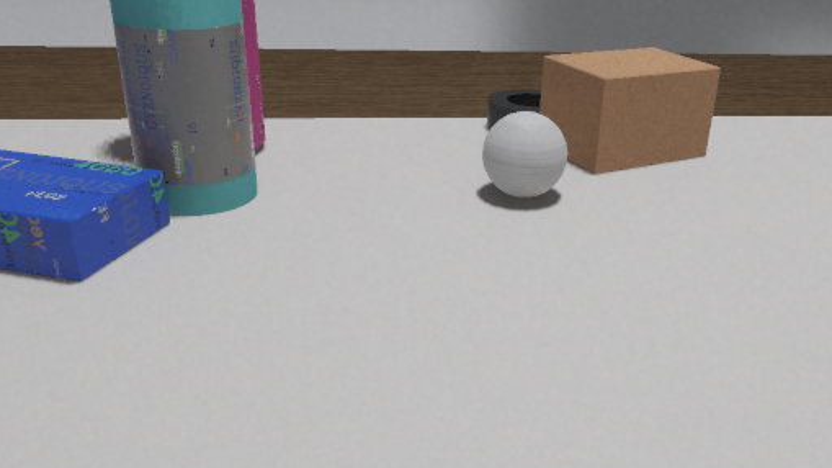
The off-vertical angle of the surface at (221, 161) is 0°.
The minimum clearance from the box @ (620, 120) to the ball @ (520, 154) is 32 millimeters.
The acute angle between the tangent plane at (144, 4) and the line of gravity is 0°.
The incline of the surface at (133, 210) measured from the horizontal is 90°.
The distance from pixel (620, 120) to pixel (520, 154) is 83 millimeters.
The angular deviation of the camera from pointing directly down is 65°.
